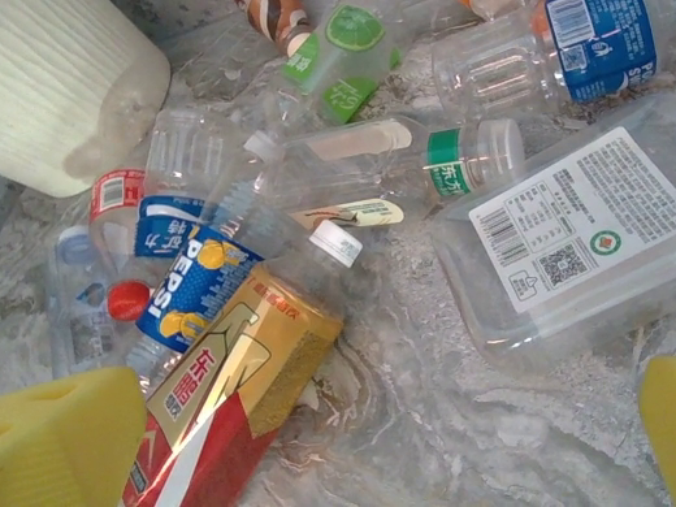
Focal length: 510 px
The white label at pixel (593, 235) sideways from the fingers: how far? Answer in a sentence.
The side-to-side move that centers the gripper on the white label at pixel (593, 235) is 9.0 cm right.
How far should I advance the hand so its fingertips are level with the white label at pixel (593, 235)? Answer in a sentence.
Projected onto the approach axis, the distance from the fingertips to the white label at pixel (593, 235) comes to 12.4 cm.
